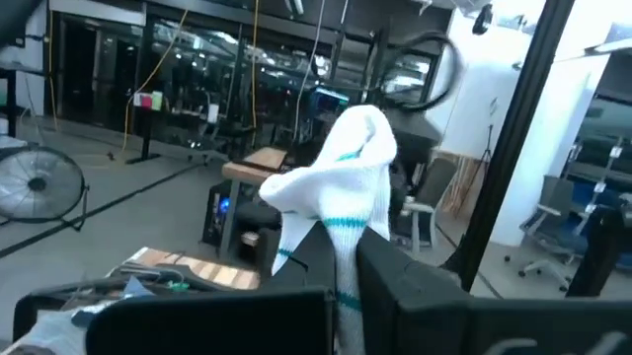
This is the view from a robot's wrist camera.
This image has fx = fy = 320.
Any idea how far pixel 27,161 is from the sock at 340,192?
Answer: 3.08 m
What distance is the sock at 340,192 from the camera at?
Answer: 0.09 m
Can you measure pixel 195,285 to pixel 52,159?
Answer: 2.45 m
Which is nearer in depth, pixel 240,272 or pixel 46,281?
Answer: pixel 240,272
Depth comparison between pixel 27,161 and pixel 108,191: which is farther?
Answer: pixel 108,191
Estimate depth: pixel 52,159.
Answer: 2.42 m
Determine whether pixel 524,295 or pixel 195,285 is closer to the camera.
Answer: pixel 195,285
